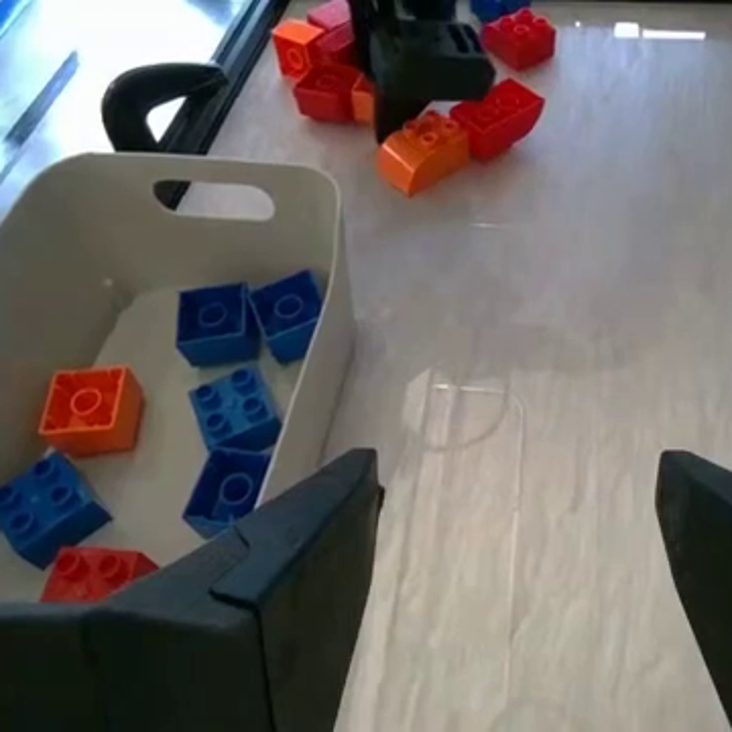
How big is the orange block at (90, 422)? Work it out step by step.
Actual span ≈ 3.7 cm
Endpoints: (90, 369), (90, 454)
Span in pixels = 454 − 369 = 85 px
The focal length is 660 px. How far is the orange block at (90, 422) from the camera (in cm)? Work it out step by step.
Depth = focal length × actual span / span in pixels = 660 × 3.7 / 85 = 28.7 cm
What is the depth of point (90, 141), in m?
1.88
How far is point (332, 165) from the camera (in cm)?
39.8
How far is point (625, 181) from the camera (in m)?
0.38
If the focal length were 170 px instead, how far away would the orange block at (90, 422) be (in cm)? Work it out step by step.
Depth = focal length × actual span / span in pixels = 170 × 3.7 / 85 = 7.4 cm
